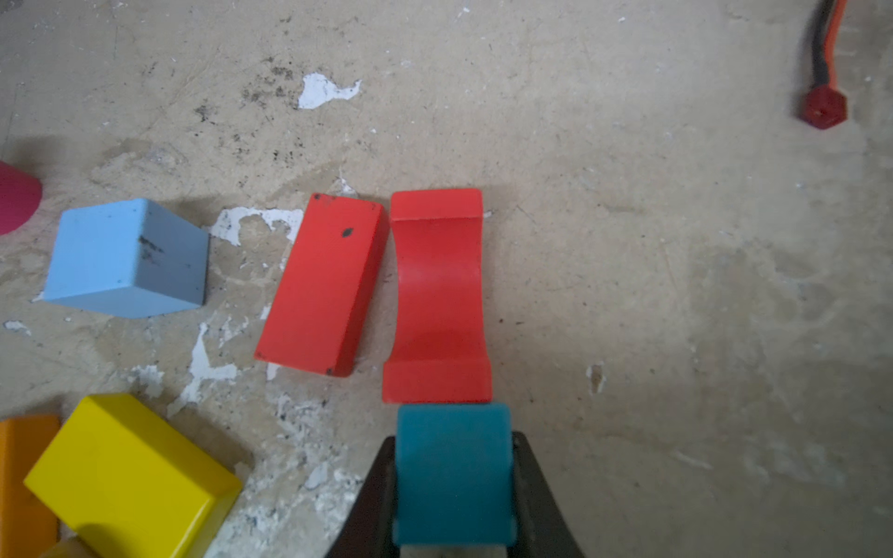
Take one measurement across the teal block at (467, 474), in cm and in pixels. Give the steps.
Physical size ≈ 2.9 cm
Edges: (396, 474), (512, 474)
Size in the image = 512 - 396 = 116 px
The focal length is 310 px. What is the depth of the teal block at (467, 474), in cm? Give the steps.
Depth = focal length × physical size / size in the image = 310 × 2.9 / 116 = 7.8 cm
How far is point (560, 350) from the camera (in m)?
0.113
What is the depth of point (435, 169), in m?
0.137
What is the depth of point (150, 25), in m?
0.174
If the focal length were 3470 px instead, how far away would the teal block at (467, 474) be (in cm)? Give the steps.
Depth = focal length × physical size / size in the image = 3470 × 2.9 / 116 = 86.8 cm
